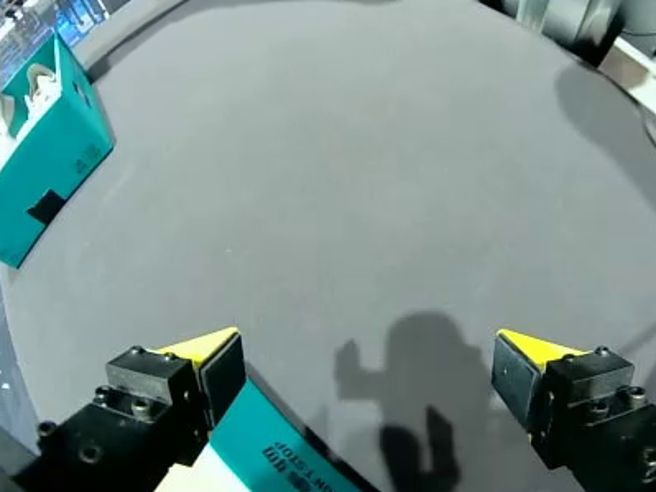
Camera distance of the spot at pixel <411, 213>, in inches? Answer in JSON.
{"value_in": 13.5}

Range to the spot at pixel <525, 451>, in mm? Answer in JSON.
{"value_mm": 242}

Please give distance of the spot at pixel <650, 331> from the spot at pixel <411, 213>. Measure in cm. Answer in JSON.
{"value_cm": 30.1}

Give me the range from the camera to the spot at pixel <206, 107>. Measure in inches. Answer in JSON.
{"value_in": 17.8}

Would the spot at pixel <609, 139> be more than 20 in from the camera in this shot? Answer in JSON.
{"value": false}

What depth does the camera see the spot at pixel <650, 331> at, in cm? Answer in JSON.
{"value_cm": 24.2}

